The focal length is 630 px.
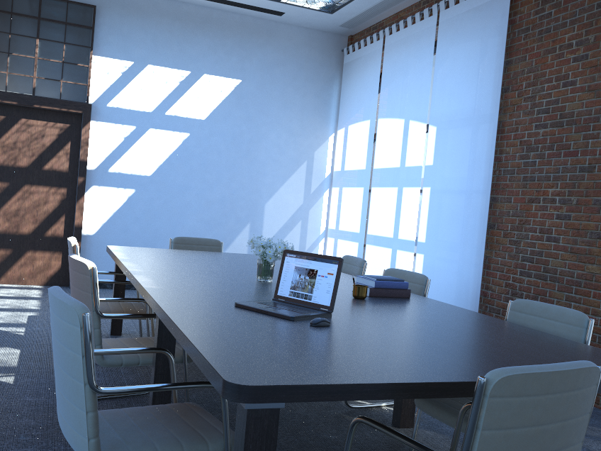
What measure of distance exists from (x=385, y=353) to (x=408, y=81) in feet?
19.4

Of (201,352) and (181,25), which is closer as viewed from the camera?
(201,352)

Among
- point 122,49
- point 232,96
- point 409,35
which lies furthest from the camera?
point 232,96

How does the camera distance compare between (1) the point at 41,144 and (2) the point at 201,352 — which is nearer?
(2) the point at 201,352

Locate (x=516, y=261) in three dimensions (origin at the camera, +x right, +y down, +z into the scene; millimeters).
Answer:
(1977, 328, 5738)

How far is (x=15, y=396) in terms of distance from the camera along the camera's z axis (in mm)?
3858

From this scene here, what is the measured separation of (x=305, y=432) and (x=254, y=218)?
5.76 metres

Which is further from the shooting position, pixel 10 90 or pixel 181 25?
pixel 181 25

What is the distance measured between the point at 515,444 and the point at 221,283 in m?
2.37

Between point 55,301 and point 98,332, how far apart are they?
47.9 inches

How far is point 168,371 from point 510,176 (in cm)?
391

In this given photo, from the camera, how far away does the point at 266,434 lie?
1813 mm

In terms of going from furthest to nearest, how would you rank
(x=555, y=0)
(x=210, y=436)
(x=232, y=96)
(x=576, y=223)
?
(x=232, y=96), (x=555, y=0), (x=576, y=223), (x=210, y=436)

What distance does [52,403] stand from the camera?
3790mm

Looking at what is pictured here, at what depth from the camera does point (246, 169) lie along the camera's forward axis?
9142 mm

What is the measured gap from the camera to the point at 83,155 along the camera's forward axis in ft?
27.0

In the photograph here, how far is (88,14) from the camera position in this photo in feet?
27.0

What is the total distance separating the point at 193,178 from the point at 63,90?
2018 mm

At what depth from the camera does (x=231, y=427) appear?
3653 millimetres

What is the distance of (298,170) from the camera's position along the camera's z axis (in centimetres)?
943

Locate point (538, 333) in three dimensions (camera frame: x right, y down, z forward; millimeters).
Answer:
(1146, 521, 3013)

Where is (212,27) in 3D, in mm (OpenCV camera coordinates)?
(-1226, -2775, 8854)

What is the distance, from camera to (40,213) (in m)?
8.23
